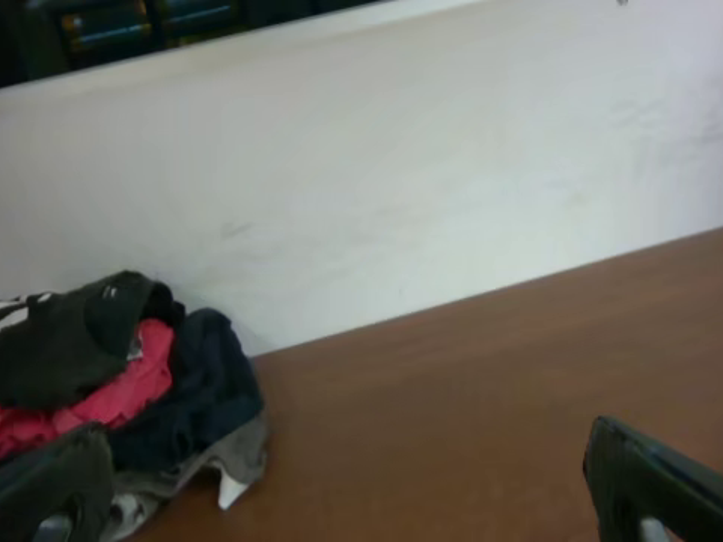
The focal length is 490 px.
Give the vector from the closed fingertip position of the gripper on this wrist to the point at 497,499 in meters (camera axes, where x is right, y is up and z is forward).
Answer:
(0.099, -0.128, 0.251)

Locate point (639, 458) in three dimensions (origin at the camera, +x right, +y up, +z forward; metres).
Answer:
(0.045, -0.030, 0.079)

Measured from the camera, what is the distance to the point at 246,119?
22.07 inches

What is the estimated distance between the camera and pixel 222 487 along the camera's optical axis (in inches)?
15.39

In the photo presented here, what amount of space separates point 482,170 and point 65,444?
604mm

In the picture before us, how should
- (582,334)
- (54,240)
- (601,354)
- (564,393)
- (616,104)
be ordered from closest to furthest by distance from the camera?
1. (564,393)
2. (601,354)
3. (582,334)
4. (54,240)
5. (616,104)

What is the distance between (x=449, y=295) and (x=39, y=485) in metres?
0.621

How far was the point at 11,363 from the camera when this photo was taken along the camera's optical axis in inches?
16.33

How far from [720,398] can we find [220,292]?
1.709ft

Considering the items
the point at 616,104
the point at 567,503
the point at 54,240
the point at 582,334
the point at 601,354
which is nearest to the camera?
the point at 567,503

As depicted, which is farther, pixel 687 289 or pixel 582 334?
pixel 687 289

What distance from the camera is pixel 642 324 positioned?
51.5 centimetres

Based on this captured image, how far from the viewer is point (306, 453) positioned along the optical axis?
0.435 metres

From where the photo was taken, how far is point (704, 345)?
460 mm

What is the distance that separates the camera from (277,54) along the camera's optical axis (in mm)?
547

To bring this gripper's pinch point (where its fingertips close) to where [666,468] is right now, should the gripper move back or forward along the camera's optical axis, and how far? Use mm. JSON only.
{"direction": "back", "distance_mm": 22}

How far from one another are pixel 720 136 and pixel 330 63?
1.779 ft

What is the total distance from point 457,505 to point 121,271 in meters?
0.462

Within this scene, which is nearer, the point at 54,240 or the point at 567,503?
the point at 567,503

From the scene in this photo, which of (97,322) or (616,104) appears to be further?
(616,104)

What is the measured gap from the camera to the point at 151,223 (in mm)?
575

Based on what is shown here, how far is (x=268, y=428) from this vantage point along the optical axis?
1.564 ft

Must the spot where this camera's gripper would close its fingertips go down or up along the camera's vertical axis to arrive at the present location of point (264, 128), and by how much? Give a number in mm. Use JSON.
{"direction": "up", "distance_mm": 199}

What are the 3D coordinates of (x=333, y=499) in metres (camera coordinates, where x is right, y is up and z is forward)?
(-0.022, -0.177, 0.377)

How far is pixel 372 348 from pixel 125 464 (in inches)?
11.68

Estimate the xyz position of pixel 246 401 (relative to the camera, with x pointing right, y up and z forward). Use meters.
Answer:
(-0.107, -0.120, 0.450)

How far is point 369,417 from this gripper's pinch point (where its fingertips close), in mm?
386
